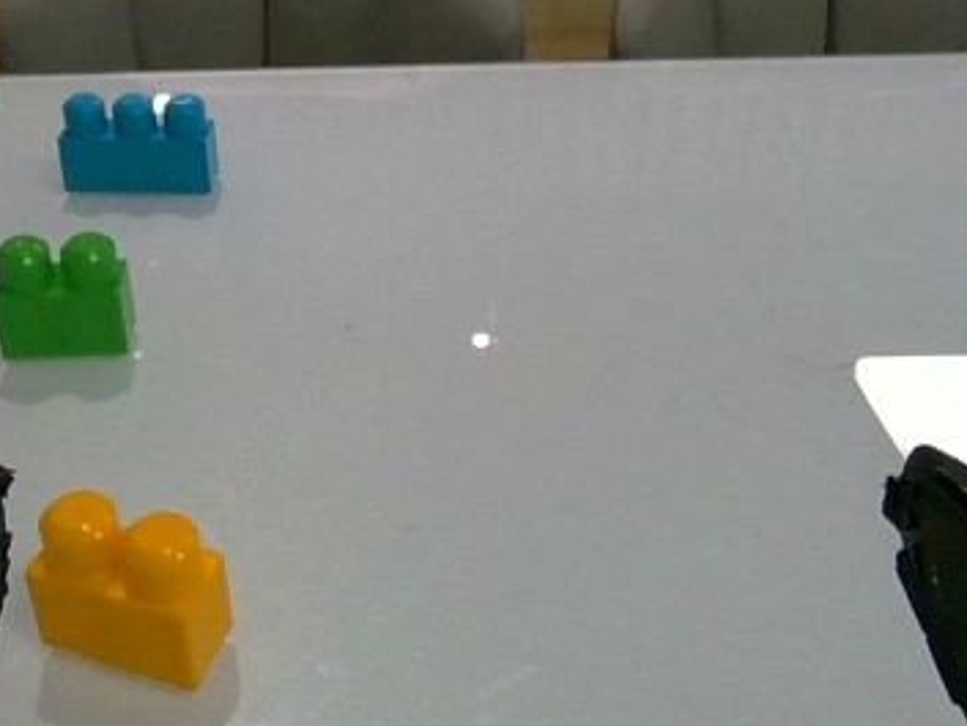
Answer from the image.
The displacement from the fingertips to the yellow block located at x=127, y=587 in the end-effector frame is 0.07m left, 0.22m down and 0.18m forward.
